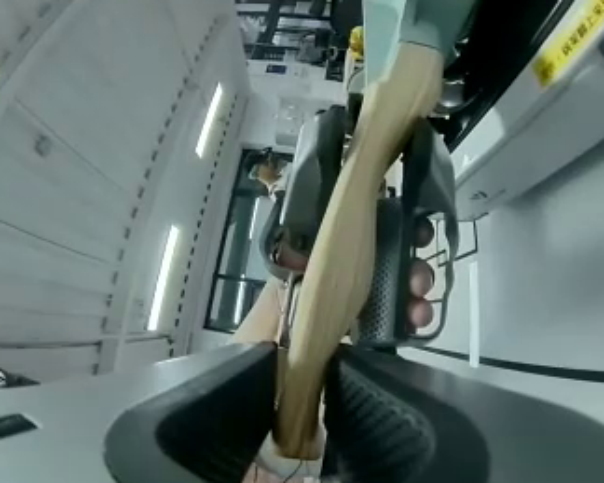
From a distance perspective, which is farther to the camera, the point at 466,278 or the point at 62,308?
the point at 62,308

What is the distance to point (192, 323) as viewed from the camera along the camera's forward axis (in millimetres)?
4196

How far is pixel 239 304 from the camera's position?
14.168 feet

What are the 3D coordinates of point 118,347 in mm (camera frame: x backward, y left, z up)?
(-2388, 1746, -1054)

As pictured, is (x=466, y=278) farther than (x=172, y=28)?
No

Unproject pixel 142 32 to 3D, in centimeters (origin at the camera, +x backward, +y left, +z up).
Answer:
(-212.9, 161.6, 203.4)

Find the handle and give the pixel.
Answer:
(356,183)

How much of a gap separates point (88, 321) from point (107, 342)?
0.300 metres

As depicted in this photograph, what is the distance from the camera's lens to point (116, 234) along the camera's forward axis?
2517 millimetres

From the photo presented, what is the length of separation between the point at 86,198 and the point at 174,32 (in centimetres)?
222.9

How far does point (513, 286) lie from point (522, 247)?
0.036 metres

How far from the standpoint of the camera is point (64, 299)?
1904 mm

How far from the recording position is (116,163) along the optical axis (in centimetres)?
232.9

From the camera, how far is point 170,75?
9.347ft

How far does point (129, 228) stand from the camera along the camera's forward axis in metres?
2.736

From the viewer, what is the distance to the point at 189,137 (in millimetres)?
3338

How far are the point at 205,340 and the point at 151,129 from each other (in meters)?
3.095

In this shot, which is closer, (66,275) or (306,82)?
(66,275)
